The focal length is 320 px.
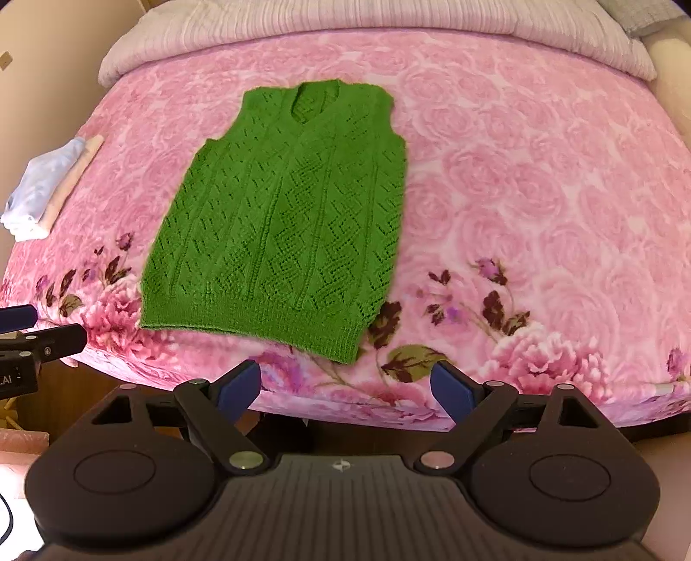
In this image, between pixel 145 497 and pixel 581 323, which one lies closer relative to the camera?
pixel 145 497

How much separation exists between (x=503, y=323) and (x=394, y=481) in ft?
1.192

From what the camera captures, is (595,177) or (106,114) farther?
(106,114)

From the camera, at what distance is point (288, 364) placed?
38.2 centimetres

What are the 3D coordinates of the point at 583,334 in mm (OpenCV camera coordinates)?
(317, 52, 344)

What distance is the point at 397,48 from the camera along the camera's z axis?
605mm

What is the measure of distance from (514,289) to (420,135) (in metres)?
0.309

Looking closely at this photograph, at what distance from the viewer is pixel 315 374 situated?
375 millimetres

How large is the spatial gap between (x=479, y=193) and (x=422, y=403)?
1.032 ft

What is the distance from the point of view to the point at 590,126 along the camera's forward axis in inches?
18.57

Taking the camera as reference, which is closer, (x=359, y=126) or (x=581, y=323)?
(x=581, y=323)

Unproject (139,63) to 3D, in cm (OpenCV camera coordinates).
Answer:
(-72.9, -82.3, 74.4)

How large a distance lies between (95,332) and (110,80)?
1.064 m

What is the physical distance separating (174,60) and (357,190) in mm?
904

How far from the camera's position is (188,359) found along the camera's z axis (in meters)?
0.398

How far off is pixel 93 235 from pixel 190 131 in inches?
12.01

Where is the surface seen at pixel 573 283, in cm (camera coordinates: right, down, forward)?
(31.9, -1.7, 37.1)

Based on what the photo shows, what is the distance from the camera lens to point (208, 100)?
61.9cm

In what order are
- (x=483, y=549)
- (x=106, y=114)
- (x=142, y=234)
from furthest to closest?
(x=106, y=114), (x=142, y=234), (x=483, y=549)

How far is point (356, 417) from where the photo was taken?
1.315 ft

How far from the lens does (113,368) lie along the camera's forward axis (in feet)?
1.517

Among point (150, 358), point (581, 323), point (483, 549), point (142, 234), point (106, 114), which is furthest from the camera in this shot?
point (106, 114)

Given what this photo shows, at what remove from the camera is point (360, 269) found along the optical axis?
1.290ft
